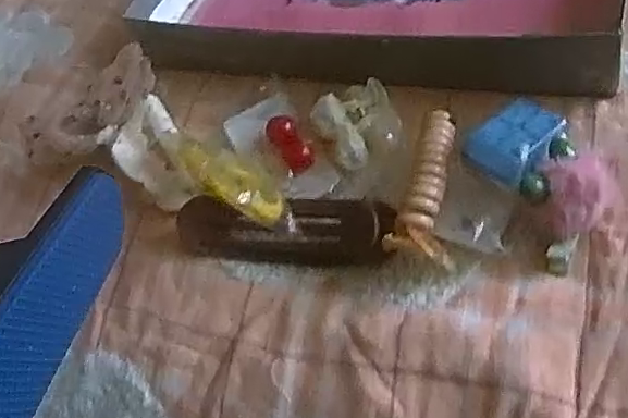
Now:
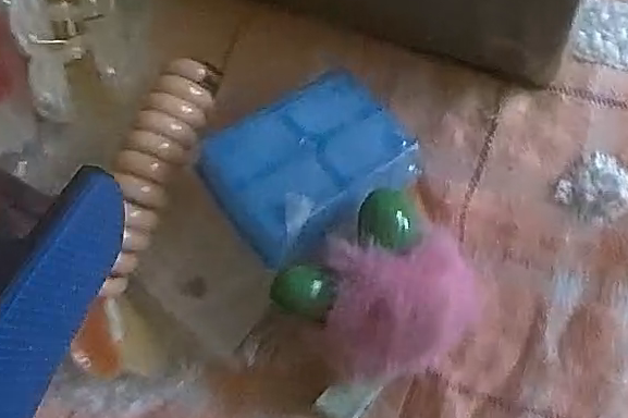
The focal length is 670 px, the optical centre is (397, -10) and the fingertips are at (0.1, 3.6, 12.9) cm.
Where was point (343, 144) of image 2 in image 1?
[532, 124]
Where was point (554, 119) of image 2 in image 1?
[623, 107]
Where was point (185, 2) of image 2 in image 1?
[411, 95]
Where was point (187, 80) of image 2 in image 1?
[441, 119]
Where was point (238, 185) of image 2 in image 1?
[492, 148]
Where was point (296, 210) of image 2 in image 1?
[523, 150]
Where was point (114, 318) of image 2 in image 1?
[432, 241]
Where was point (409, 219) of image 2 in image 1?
[572, 150]
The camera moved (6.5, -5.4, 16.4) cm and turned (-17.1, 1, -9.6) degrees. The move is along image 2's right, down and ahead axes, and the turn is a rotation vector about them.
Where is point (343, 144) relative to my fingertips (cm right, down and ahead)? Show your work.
Same point in image 1: (532, 124)
Lens distortion: small
Corrected for the turn = (532, 124) rotated by (17.1, -1, 9.6) degrees = (510, -58)
Shift in y = -58 - 144 = -202 px
Pixels from centre = -58 - (-10) = -48 px
Depth = (focal length * move down - pixels from centre * move ahead) / shift = (670 * (-5.4) - (-48) * 16.4) / (-202) = (-3618 - (-787.2)) / (-202) = -2830.8 / (-202) = 14.0 cm
Right of the camera = (x - centre x) * depth / focal length = (343 - 397) * 14.0 / 670 = -1.1 cm
Down from the camera = (y - centre y) * depth / focal length = (144 - (-10)) * 14.0 / 670 = 3.2 cm
From the fingertips = (right, down, depth) - fingertips = (-1.1, 3.2, 14.0) - (0.1, 3.6, 12.9) = (-1.2, -0.4, 1.1) cm
Would the fingertips close on that exact spot? maybe
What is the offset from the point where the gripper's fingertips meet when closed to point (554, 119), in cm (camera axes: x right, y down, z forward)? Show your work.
Same point in image 1: (623, 107)
Lens distortion: large, but it mostly cancels out here
Corrected for the turn = (623, 107) rotated by (17.1, -1, 9.6) degrees = (601, -59)
Shift in y = -59 - 119 = -178 px
Pixels from centre = -59 - (-10) = -49 px
Depth = (focal length * move down - pixels from centre * move ahead) / shift = (670 * (-5.4) - (-49) * 16.4) / (-178) = (-3618 - (-803.6)) / (-178) = -2814.4 / (-178) = 15.8 cm
Right of the camera = (x - centre x) * depth / focal length = (554 - 397) * 15.8 / 670 = 3.7 cm
Down from the camera = (y - centre y) * depth / focal length = (119 - (-10)) * 15.8 / 670 = 3.0 cm
From the fingertips = (right, down, depth) - fingertips = (3.7, 3.0, 15.8) - (0.1, 3.6, 12.9) = (3.6, -0.6, 2.9) cm
Would the fingertips close on that exact spot? no
